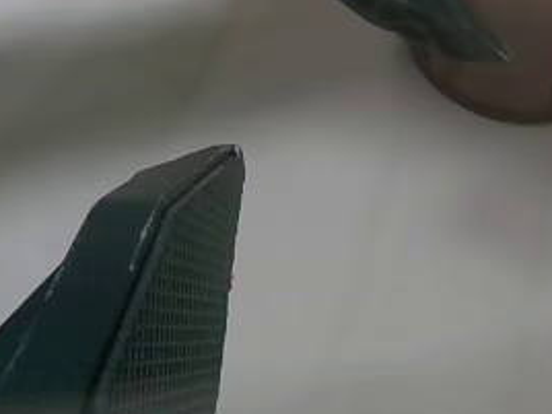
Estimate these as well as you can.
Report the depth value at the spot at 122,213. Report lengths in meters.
approximately 0.080 meters
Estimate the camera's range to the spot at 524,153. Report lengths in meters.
approximately 0.327 meters
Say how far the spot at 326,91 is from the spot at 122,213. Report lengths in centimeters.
approximately 27.5 centimeters
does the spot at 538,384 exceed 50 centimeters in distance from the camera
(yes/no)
no
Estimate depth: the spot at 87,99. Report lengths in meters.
approximately 0.359 meters
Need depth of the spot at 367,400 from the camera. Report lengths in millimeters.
approximately 289 millimeters
